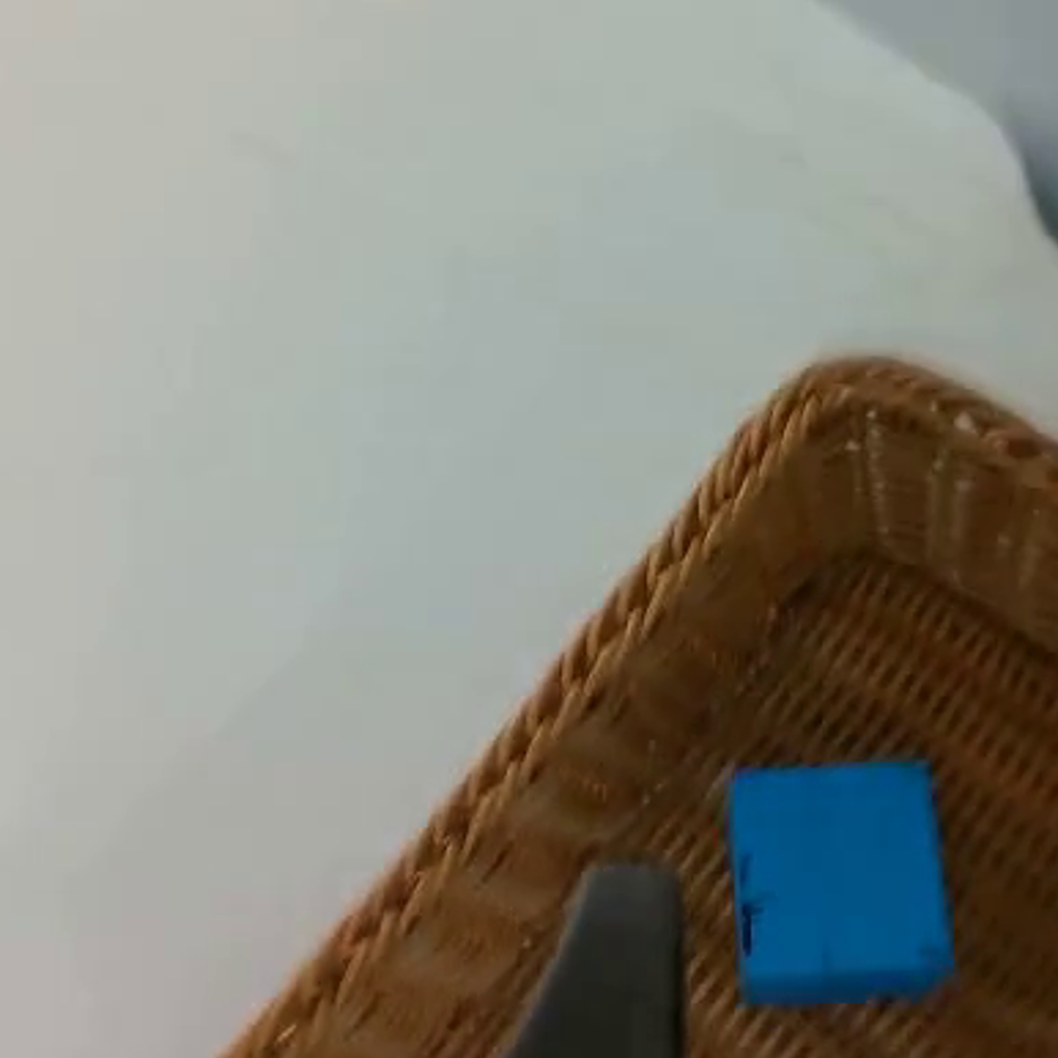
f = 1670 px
### For a two-finger grasp, how wide is the blue cube at (837, 872)? Reply in plain English.
The real width of the blue cube at (837, 872) is roughly 48 mm.

### How far is the blue cube at (837, 872) from me, looking through this camera? Reply in plain English.
The distance between the lens and the blue cube at (837, 872) is 395 mm.

